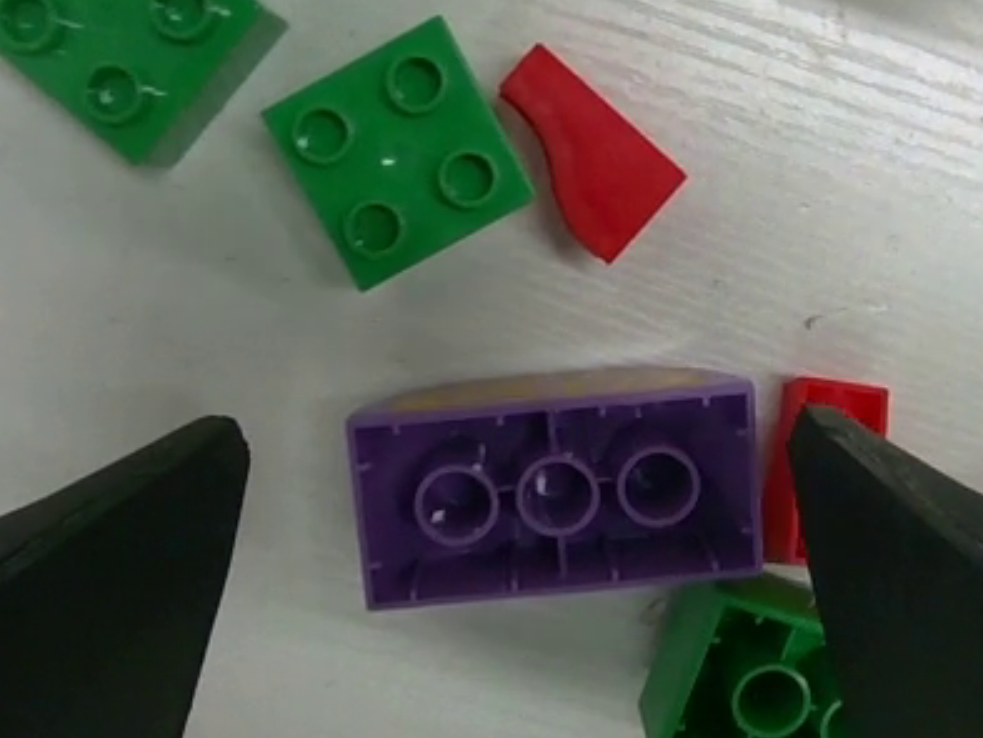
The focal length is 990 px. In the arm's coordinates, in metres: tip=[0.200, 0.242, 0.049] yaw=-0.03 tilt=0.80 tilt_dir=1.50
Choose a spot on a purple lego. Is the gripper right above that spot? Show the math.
Purple lego: pixel (559, 484)
Going straight down, the gripper lands at: (515, 422)
Gap right in the picture ≈ 0.006 m
Gap up in the picture ≈ -0.011 m
Picture right, in the arm's axes = (cos(yaw), sin(yaw)) = (cos(-0.03), sin(-0.03)) = (1.000, -0.030)
Picture up, in the arm's axes = (-sin(yaw), cos(yaw)) = (0.030, 1.000)
Move = gap right · picture right + gap up · picture up = 0.006 · (1.000, -0.030) + (-0.011) · (0.030, 1.000) = (0.006, -0.011) m
New position = tip + move = (0.200, 0.242) + (0.006, -0.011) = (0.206, 0.231) m
Distance to move = √(0.006² + (-0.011)²) = 0.013 m
Lined up (within 0.02 m)? 0.013 < 0.02, so yes
